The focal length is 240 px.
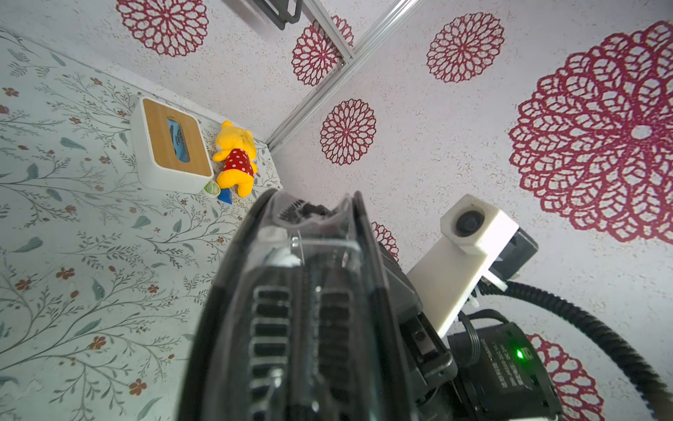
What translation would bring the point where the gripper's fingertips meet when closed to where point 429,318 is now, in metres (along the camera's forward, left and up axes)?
(0.057, -0.071, -0.016)

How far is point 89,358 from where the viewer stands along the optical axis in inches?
11.14

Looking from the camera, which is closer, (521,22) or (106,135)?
(106,135)

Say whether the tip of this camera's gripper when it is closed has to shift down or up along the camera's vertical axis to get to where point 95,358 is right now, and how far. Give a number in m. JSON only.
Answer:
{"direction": "down", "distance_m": 0.122}

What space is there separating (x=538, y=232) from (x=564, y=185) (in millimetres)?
104

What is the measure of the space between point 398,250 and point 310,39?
2.057 ft

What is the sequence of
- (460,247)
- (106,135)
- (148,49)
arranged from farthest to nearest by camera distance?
1. (148,49)
2. (106,135)
3. (460,247)

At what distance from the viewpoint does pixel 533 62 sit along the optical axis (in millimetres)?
534

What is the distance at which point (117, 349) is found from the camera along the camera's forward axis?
1.002 ft

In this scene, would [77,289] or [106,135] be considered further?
[106,135]

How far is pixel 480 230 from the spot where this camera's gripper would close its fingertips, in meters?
0.11

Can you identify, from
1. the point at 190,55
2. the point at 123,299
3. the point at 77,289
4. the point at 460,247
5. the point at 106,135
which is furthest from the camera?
the point at 190,55

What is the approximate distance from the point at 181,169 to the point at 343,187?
0.48 metres

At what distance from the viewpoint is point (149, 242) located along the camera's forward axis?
40.1 centimetres

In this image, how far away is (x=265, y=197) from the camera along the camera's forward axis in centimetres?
8.2

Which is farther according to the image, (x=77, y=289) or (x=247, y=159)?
(x=247, y=159)

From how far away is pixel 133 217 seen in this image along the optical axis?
402mm

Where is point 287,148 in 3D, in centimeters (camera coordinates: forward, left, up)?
(92.3, 13.0, 21.9)

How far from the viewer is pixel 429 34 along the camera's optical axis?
65.8 centimetres

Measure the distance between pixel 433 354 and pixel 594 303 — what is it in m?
0.60

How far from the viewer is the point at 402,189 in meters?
0.69

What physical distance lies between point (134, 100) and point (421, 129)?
2.353 ft

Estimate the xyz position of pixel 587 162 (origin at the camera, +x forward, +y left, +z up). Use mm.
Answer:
(480, -548, 89)

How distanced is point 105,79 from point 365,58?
26.86 inches

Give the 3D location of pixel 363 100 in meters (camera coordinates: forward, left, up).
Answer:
(0.759, -0.140, 0.328)

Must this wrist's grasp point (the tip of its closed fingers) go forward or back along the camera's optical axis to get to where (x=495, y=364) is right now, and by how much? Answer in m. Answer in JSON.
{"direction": "forward", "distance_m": 0.077}

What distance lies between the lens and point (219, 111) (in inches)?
29.64
